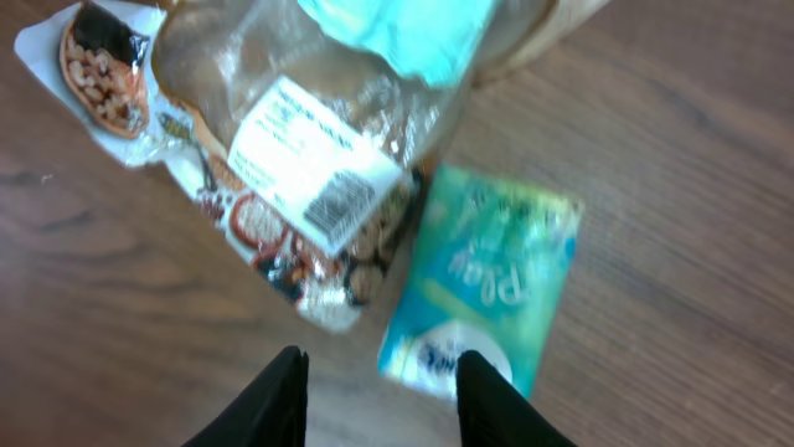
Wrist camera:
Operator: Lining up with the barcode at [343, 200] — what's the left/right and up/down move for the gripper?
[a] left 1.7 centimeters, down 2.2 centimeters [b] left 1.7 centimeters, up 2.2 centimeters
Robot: [b] left 1.7 centimeters, up 2.2 centimeters
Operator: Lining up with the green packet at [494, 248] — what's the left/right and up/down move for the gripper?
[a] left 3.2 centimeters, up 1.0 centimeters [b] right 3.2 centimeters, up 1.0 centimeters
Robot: [b] right 3.2 centimeters, up 1.0 centimeters
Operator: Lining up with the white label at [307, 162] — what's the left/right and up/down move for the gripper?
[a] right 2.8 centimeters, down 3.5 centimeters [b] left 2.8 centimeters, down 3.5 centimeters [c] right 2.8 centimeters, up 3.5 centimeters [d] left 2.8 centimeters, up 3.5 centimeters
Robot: [d] left 2.8 centimeters, up 3.5 centimeters
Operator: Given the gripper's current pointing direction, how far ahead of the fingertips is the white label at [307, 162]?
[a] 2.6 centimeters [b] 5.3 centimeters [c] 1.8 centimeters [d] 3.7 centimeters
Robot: [b] 5.3 centimeters
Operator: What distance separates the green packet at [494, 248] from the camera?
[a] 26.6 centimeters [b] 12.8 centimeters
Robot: [b] 12.8 centimeters
